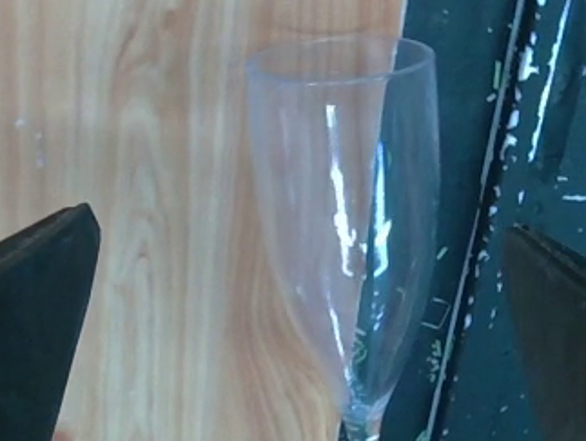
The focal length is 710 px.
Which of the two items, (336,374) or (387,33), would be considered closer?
(387,33)

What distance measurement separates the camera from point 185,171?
24.6 cm

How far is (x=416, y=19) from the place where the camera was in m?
0.22

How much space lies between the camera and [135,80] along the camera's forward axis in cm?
23.2

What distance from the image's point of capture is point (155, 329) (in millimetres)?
276

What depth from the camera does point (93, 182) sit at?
0.819 feet

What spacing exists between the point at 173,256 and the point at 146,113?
0.06 metres

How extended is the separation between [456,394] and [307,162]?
0.370ft

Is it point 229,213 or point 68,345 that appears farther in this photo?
point 229,213

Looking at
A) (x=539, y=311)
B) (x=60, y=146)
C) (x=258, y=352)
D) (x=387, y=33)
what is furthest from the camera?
(x=258, y=352)

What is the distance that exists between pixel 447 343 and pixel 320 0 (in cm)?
14.2

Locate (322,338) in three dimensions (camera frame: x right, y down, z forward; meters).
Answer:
(0.010, 0.041, 0.254)

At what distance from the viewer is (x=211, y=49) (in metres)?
0.23

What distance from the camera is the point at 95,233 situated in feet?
0.51

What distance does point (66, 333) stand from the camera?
13.6 centimetres

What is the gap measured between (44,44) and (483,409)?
0.21 meters

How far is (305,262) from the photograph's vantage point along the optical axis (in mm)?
253

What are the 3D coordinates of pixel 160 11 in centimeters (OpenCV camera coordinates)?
(-4.2, -6.7, 22.1)

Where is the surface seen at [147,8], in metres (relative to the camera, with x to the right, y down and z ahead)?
(-0.046, -0.068, 0.221)

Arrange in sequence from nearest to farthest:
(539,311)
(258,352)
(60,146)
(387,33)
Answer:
(539,311), (387,33), (60,146), (258,352)

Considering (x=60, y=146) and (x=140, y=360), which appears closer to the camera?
(x=60, y=146)

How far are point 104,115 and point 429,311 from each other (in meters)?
0.14

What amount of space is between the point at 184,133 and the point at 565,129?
127 mm
